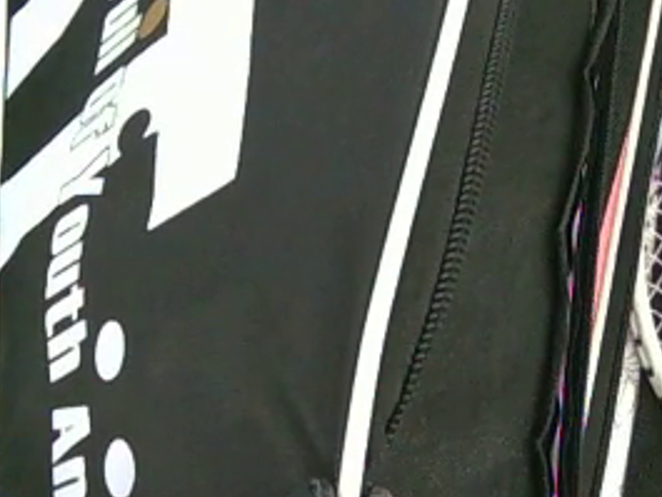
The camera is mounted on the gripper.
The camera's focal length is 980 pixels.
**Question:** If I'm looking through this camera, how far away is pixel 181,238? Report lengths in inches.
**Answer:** 7.8 in

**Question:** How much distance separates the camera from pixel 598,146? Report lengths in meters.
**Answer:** 0.342 m

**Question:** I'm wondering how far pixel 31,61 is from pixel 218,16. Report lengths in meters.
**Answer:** 0.078 m

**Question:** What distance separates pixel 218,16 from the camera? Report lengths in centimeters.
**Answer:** 21.5 cm

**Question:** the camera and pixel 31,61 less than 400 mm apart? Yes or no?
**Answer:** yes

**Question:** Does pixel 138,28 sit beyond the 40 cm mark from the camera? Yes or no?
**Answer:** no

